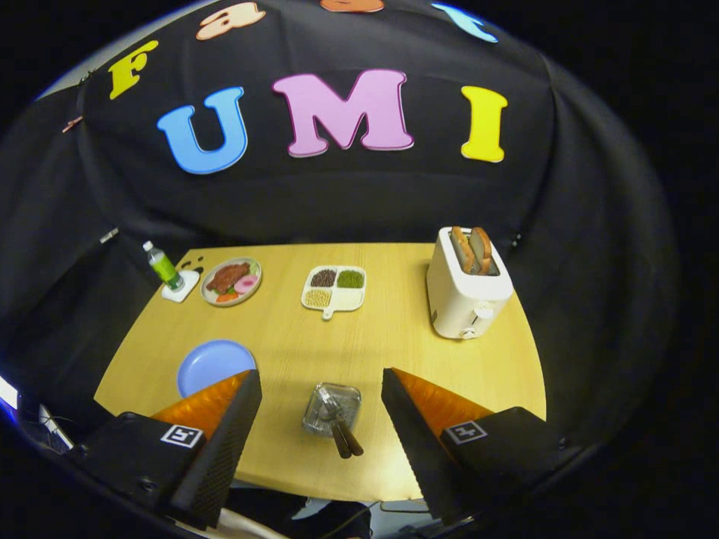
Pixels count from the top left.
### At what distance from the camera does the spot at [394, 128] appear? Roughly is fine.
About 55 cm.

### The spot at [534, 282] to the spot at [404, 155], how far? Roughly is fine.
About 72 cm.

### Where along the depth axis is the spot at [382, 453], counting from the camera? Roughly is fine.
About 30 cm.

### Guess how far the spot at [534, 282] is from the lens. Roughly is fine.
About 80 cm.

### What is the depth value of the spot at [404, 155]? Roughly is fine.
About 61 cm.

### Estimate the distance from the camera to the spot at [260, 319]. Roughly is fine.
About 56 cm.

